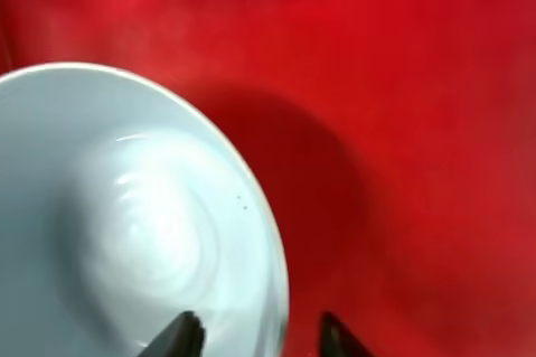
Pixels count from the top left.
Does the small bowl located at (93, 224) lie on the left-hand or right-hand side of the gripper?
Left!
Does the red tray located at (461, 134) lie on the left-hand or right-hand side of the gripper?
Right!
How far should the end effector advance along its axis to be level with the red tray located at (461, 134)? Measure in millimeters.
49 mm.
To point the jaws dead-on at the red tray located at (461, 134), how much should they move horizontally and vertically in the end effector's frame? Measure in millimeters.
Move 69 mm to the right and 39 mm up.
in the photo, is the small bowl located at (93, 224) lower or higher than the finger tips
The small bowl located at (93, 224) is higher in the photo.
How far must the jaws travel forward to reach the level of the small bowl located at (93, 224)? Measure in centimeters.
5.7 cm ahead.
